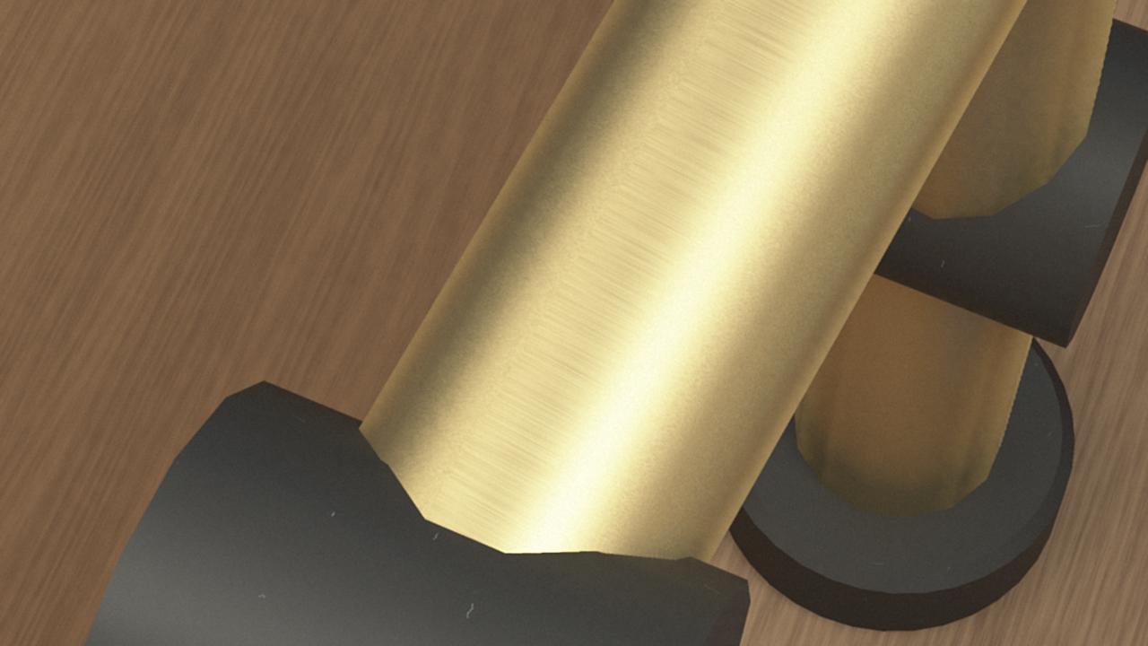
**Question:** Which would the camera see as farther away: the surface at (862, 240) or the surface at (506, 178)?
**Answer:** It would be the surface at (506, 178).

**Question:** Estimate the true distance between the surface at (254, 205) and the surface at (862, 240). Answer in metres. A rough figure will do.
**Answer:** Approximately 1.5 meters.

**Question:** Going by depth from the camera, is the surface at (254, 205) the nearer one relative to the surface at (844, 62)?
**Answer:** no

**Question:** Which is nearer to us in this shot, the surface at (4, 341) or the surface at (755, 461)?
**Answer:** The surface at (755, 461) sits closer.

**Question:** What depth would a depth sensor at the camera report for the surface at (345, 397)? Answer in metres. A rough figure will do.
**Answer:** That's 1.9 meters.

